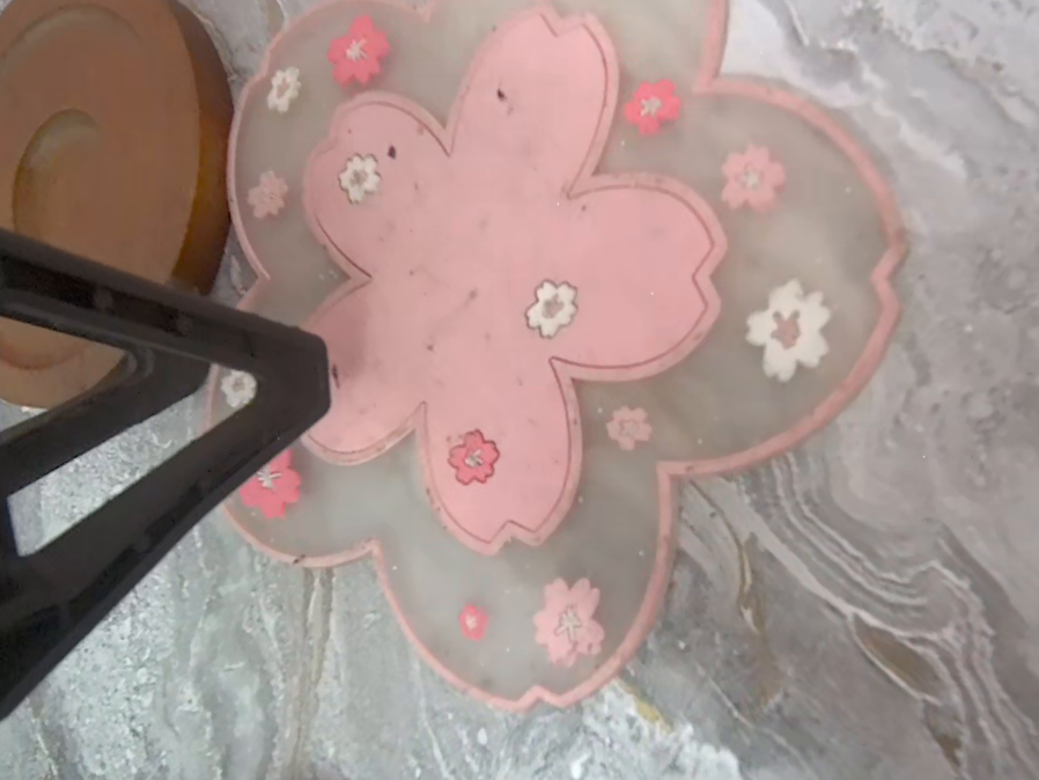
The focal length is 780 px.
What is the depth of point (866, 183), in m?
0.130
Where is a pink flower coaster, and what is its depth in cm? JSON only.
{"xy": [582, 242], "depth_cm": 15.2}
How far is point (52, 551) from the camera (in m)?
0.119
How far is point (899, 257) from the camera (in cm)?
12.7
